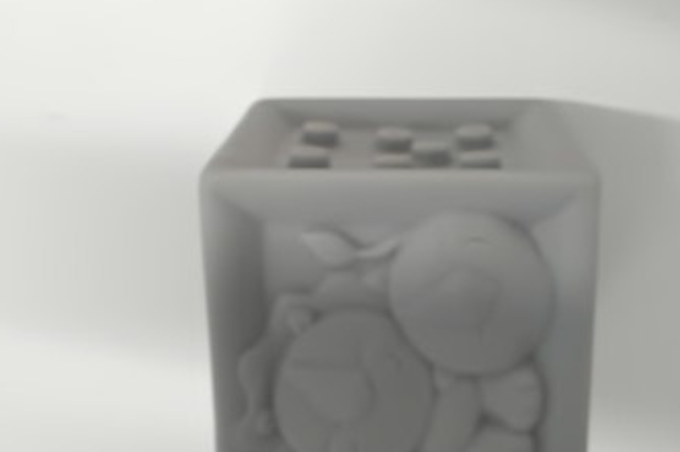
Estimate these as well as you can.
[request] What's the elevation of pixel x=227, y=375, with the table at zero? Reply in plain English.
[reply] Its height is 5.2 cm.
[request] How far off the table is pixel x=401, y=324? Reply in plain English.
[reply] Its height is 5.0 cm.
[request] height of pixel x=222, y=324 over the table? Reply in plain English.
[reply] Its height is 5.2 cm.
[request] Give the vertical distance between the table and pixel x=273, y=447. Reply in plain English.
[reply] It's 5.2 cm up.
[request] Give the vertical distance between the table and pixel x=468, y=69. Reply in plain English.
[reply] Its height is 0.0 cm.
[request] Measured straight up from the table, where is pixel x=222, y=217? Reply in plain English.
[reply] Its height is 5.3 cm.
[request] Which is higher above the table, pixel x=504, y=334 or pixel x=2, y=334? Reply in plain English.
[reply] Pixel x=504, y=334 is higher.
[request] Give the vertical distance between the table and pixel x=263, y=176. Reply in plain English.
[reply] It's 5.1 cm up.
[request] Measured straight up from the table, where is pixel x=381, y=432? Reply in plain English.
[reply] It's 5.1 cm up.
